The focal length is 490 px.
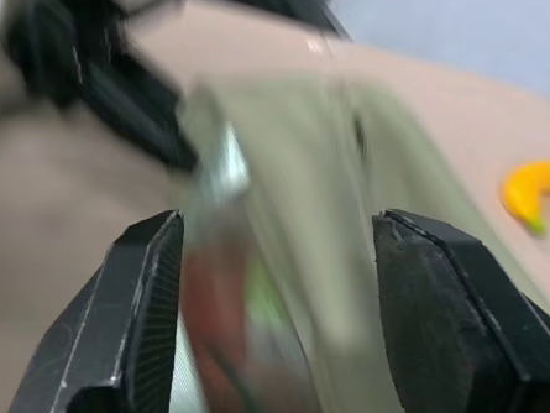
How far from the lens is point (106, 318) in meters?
0.065

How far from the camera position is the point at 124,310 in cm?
6.5

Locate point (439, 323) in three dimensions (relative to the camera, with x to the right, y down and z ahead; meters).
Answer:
(0.023, 0.016, 0.071)

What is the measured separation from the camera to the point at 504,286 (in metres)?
0.071

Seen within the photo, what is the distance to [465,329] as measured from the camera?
0.216 feet

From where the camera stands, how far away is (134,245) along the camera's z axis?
7.7 cm

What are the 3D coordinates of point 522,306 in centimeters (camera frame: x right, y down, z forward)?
(3.3, 1.3, 6.9)

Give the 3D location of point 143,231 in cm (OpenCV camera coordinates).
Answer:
(-2.3, 0.4, 8.4)

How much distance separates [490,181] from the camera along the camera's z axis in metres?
0.497

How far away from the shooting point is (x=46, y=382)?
5.9 centimetres

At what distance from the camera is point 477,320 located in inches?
2.60

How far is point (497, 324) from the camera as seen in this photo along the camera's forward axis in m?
0.065
